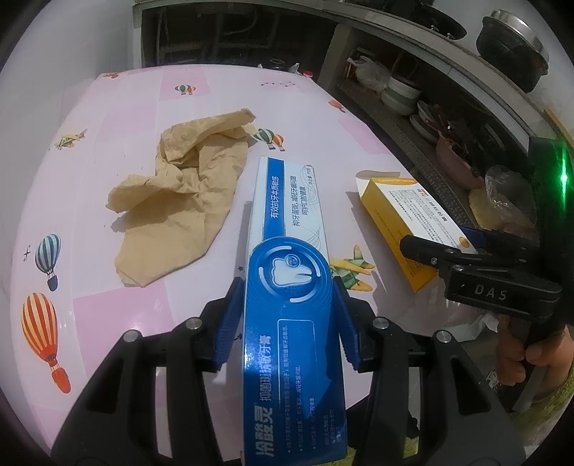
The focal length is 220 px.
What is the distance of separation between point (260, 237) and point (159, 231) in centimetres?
10.4

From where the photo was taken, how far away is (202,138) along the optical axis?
0.194 m

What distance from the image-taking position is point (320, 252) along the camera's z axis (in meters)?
0.115

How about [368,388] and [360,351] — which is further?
[368,388]

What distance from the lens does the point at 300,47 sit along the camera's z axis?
3.429 ft

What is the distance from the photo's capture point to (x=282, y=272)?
10.6cm

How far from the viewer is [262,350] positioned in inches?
3.26

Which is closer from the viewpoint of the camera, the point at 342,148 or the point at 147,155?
the point at 147,155

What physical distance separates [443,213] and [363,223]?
0.089 meters

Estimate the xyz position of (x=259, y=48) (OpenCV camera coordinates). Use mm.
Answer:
(-171, -1100, 992)

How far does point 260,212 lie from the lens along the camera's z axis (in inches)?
5.12

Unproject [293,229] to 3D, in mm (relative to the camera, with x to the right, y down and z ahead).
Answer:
(3, 0, 128)

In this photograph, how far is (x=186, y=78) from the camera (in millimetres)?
330

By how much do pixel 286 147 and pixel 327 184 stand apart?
0.073 meters

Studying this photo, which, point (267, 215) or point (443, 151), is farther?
point (443, 151)

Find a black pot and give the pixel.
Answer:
(511, 50)

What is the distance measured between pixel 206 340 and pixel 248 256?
1.92 inches

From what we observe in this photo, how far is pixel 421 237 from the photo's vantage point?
15.7 centimetres
